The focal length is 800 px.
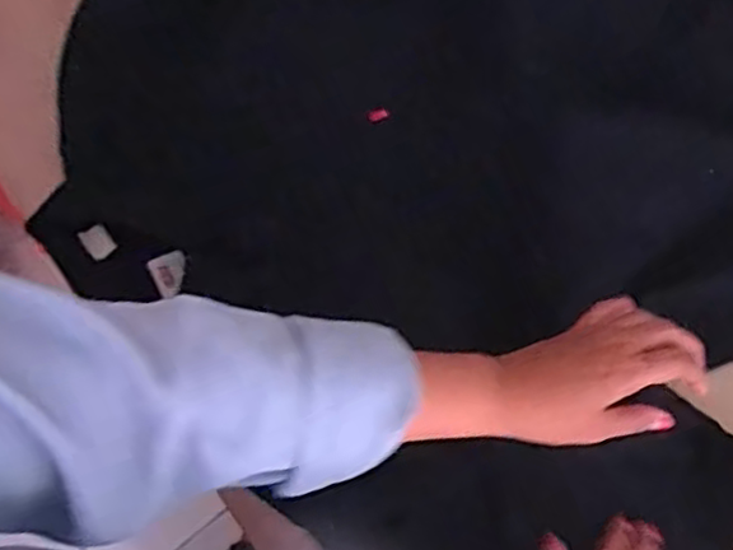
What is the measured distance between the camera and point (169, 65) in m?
0.672

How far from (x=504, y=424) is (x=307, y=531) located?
18.6 centimetres

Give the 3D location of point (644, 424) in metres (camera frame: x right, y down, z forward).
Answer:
(0.179, 0.097, 0.487)

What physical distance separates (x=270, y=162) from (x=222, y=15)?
0.384ft

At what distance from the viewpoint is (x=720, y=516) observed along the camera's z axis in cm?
52.4

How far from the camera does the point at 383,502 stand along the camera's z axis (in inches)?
23.03

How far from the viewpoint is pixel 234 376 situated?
1.301 feet

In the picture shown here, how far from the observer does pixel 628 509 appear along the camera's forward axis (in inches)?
21.48

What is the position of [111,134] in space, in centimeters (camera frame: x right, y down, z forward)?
(-18.5, -10.5, 67.4)

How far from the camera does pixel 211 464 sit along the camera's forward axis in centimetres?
41.7

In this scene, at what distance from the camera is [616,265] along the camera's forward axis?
603mm

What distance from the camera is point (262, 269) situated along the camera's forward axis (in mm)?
673

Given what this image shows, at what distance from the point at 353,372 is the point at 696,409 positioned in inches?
10.68

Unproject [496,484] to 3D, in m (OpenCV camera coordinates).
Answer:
(0.097, 0.154, 0.574)

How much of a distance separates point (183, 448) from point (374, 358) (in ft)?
0.361

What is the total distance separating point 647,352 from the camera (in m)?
0.470
